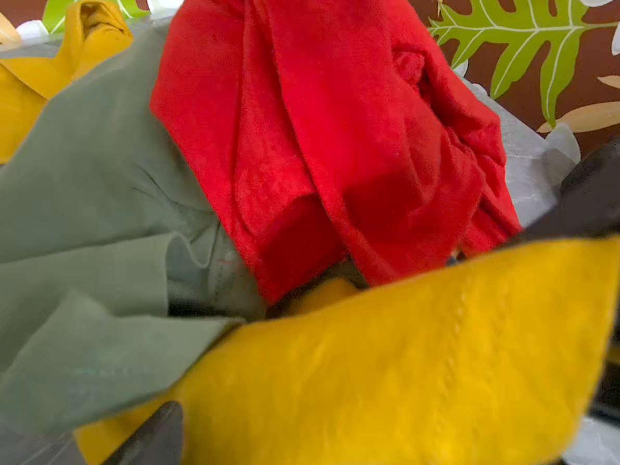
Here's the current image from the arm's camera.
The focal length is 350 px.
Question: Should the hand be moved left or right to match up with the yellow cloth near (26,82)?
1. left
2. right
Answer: 1

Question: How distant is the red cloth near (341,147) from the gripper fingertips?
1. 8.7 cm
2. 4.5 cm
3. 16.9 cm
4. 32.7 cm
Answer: 1

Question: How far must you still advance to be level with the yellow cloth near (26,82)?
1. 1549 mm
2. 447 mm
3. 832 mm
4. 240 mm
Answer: 4

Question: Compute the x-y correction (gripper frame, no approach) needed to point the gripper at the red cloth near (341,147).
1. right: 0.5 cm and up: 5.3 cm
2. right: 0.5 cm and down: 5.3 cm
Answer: 1

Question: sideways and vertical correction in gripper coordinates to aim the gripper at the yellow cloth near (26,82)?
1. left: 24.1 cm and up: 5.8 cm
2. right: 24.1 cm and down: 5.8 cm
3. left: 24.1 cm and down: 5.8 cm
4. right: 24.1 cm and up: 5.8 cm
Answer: 1

